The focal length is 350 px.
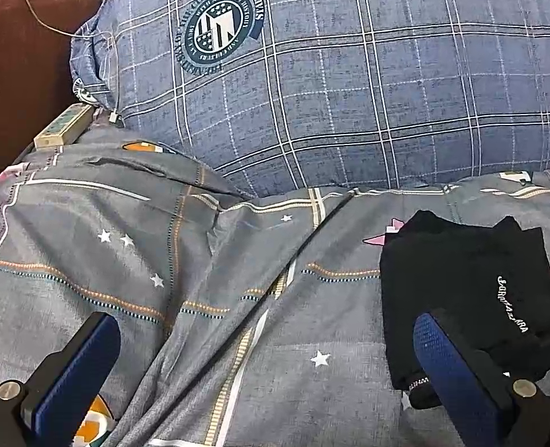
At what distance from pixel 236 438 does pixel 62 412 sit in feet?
0.732

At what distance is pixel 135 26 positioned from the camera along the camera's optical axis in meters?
0.503

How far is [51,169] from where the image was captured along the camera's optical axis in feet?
1.388

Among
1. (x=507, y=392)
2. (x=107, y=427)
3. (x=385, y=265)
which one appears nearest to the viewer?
(x=507, y=392)

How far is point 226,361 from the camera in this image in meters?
0.301

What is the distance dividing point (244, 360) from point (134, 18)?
0.557m

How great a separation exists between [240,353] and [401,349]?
0.138 meters

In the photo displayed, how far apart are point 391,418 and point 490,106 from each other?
490mm

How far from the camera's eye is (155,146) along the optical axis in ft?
1.686

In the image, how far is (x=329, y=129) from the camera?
519 mm

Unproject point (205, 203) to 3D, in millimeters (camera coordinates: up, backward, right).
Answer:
(28, -495, -98)

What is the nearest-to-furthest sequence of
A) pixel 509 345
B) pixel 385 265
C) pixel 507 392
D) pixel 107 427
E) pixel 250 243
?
1. pixel 507 392
2. pixel 509 345
3. pixel 107 427
4. pixel 385 265
5. pixel 250 243

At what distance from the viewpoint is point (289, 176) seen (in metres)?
0.560

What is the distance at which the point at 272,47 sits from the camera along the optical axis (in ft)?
1.624

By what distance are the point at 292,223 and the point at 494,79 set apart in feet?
1.343

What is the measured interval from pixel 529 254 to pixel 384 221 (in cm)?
20.4

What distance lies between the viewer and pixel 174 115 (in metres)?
0.539

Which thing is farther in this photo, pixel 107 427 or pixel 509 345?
pixel 107 427

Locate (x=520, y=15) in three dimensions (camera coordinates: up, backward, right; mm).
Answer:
(353, -419, 430)

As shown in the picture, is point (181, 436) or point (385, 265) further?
point (385, 265)

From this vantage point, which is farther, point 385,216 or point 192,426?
point 385,216

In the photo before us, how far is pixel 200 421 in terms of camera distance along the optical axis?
26.4cm

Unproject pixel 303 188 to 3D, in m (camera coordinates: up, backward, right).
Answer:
(0.056, -0.566, 0.046)
